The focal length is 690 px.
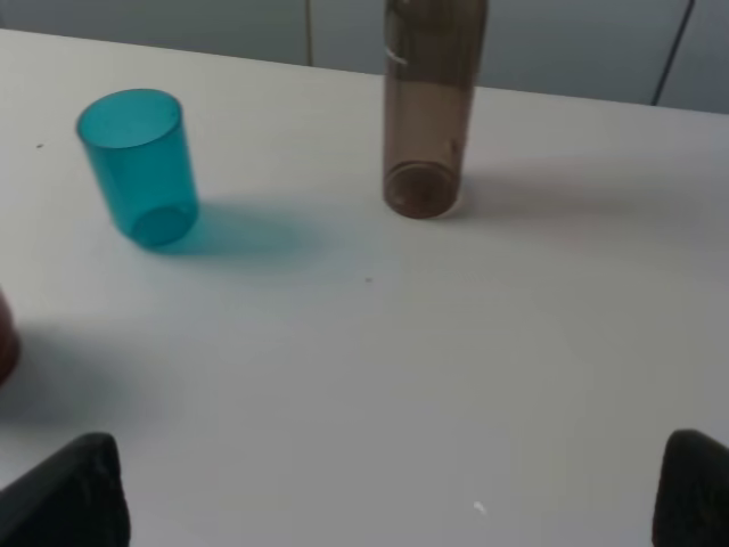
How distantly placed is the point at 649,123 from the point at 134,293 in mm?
439

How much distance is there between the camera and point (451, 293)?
0.479m

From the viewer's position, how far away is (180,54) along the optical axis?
64.7 centimetres

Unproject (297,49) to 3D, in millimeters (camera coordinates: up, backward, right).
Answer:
(250, -773, -77)

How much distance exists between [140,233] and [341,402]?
0.631 feet

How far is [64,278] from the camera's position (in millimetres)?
480

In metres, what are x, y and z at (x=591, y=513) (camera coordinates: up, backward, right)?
(-0.131, -0.384, 0.123)

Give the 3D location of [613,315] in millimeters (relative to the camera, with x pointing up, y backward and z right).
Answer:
(-27, -470, 166)

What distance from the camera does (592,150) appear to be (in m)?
0.573

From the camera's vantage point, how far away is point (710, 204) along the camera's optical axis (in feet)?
1.760

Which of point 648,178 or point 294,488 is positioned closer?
point 294,488

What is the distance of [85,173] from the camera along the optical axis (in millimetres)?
544

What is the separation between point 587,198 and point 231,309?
11.12 inches

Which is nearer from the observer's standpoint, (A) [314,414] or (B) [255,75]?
(A) [314,414]

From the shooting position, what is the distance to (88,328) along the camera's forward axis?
0.455 meters

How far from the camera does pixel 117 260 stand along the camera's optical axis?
19.35 inches

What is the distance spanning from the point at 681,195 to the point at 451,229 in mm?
184

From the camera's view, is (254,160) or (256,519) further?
(254,160)

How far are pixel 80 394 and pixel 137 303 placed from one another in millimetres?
72

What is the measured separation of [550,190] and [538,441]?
21.5 centimetres

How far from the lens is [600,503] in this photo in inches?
15.26
